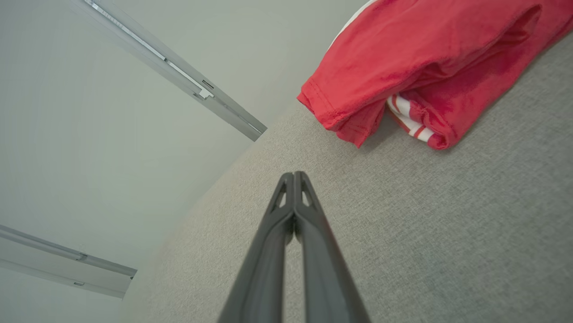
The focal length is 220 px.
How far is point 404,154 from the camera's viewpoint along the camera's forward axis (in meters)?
0.183

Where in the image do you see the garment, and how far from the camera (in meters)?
(402,58), 0.160 meters

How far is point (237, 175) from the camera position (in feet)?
1.309

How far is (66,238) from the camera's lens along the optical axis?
817mm

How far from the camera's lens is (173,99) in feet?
2.101

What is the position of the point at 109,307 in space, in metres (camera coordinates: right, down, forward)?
(-0.746, 0.622, 0.898)

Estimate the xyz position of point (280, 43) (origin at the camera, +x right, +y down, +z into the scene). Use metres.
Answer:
(-0.012, -0.326, 0.609)

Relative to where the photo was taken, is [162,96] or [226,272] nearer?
[226,272]

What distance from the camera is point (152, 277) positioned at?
436 mm

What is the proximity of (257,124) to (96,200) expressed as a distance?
2.067 ft

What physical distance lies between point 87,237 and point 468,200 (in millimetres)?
1172

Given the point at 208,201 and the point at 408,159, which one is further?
the point at 208,201

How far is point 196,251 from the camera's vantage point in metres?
0.356

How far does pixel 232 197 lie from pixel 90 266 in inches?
39.83

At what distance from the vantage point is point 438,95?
0.538ft

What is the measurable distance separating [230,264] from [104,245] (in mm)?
928

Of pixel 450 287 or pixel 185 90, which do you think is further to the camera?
pixel 185 90

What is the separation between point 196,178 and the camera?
2.620 ft
